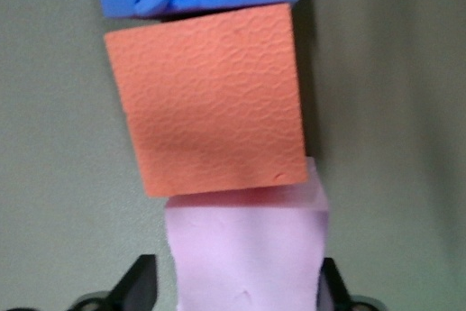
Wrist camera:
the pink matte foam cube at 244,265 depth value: 13.5 cm
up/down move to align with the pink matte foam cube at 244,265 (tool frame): up by 2.0 cm
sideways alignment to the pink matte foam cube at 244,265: right by 0.5 cm
